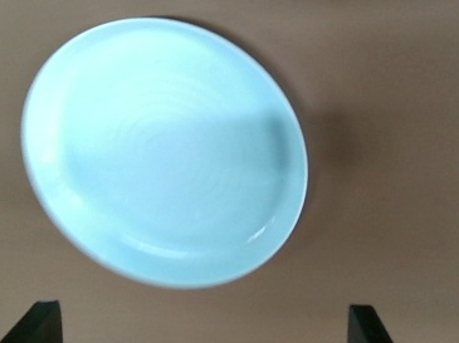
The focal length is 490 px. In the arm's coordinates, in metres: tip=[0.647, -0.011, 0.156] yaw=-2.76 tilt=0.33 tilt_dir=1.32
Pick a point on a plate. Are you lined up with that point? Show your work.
Plate: pixel (166, 151)
Going straight down, the gripper lands at: (271, 144)
Gap right in the image ~ -0.070 m
Gap up in the image ~ -0.010 m
Image right, in the arm's axes = (cos(yaw), sin(yaw)) = (cos(-2.76), sin(-2.76)) = (-0.928, -0.372)
Image up, in the arm's axes = (-sin(yaw), cos(yaw)) = (0.372, -0.928)
Move = gap right * image right + gap up * image up = -0.070 * (-0.928, -0.372) + (-0.010) * (0.372, -0.928) = (0.061, 0.035) m
Goal = tip + move = (0.647, -0.011) + (0.061, 0.035) = (0.708, 0.024) m
Distance to move = sqrt(0.061**2 + 0.035**2) = 0.070 m
Lined up (within 0.02 m)? 0.070 >= 0.02, so no
